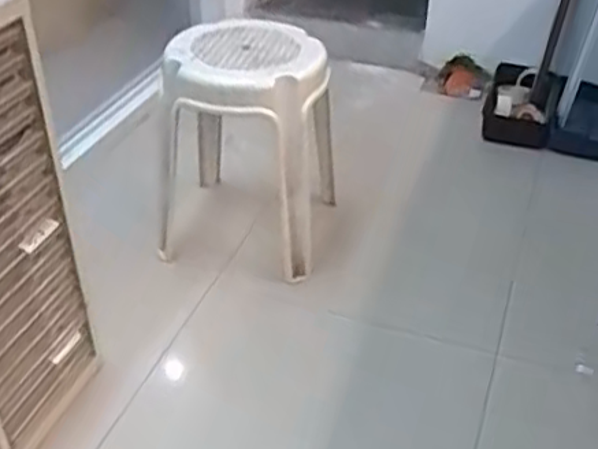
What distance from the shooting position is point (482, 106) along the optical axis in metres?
2.248

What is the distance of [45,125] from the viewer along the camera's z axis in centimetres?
113.9

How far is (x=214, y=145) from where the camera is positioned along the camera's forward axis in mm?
1755

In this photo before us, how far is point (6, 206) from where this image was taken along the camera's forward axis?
113.4 cm

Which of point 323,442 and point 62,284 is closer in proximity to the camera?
point 62,284

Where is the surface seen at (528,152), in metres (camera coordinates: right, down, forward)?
(0.673, -0.210, 2.263)

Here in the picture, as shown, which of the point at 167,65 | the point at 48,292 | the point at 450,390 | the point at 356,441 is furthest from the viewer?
the point at 356,441

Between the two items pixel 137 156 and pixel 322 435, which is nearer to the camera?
pixel 137 156

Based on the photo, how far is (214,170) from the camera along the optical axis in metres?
1.810

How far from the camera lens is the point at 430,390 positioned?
5.978ft

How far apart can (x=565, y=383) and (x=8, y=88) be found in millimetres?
1136

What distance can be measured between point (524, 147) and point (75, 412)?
1.482m

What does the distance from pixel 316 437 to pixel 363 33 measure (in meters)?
1.294

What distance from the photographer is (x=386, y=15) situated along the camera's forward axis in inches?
99.86

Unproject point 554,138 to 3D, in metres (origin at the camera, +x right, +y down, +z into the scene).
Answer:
(0.743, -0.249, 2.243)

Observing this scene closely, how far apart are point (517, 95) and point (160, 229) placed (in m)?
1.456

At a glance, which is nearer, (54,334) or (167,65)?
(54,334)

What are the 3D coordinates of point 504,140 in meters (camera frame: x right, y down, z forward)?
(0.617, -0.253, 2.327)

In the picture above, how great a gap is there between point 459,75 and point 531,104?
0.331 meters

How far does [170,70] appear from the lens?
1.465 meters

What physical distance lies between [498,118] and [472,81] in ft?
0.667

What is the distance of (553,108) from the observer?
2.441 meters

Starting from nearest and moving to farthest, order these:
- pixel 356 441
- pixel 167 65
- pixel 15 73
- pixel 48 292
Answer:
pixel 15 73 → pixel 48 292 → pixel 167 65 → pixel 356 441
